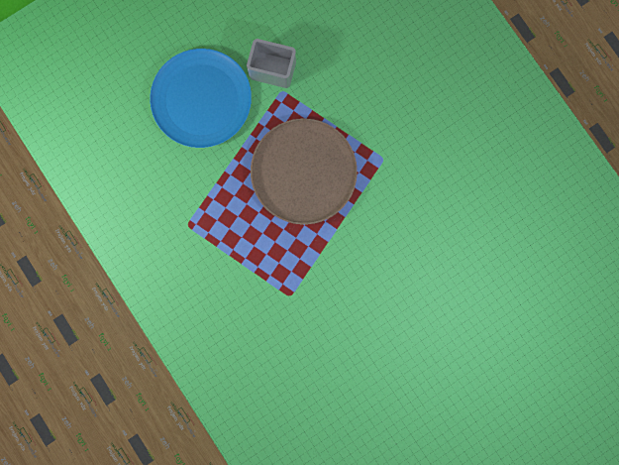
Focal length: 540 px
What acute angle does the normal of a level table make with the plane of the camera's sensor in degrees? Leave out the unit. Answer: 86
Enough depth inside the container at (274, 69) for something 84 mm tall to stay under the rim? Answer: no
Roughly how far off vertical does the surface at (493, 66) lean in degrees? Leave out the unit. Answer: 90
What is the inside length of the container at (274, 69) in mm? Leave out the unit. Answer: 80
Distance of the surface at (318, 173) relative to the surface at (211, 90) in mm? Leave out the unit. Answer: 297
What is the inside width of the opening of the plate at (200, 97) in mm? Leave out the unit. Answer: 217
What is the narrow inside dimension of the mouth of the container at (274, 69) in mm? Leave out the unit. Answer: 56
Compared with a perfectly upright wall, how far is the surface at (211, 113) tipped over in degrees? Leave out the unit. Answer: 90
